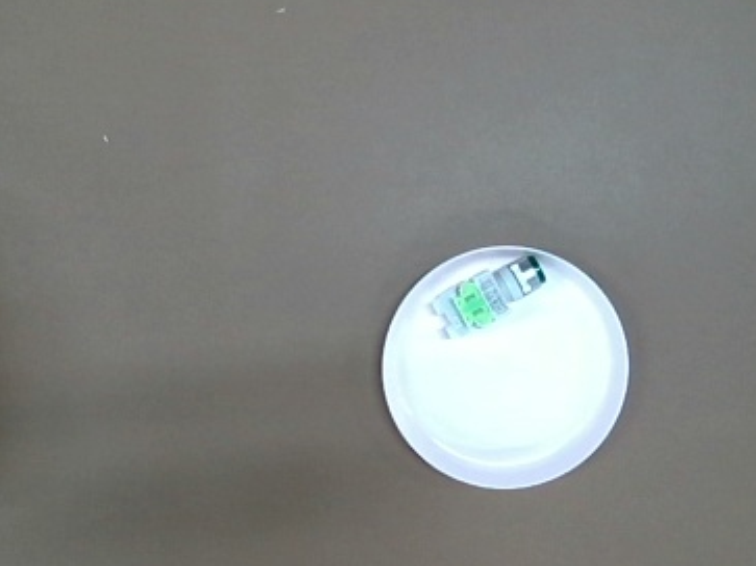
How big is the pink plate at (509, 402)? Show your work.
True size ≈ 18.7 cm
Opposite edges: (382, 368), (630, 368)
Size in the image = 630 − 382 = 248 px
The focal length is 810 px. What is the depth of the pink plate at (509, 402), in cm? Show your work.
Distance from the camera = focal length × true size / size in the image = 810 × 18.7 / 248 = 61.1 cm
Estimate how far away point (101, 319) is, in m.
0.633
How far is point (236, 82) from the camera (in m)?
0.616
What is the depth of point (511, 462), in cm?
62.1
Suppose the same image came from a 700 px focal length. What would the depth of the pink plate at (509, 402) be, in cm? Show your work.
Distance from the camera = focal length × true size / size in the image = 700 × 18.7 / 248 = 52.8 cm
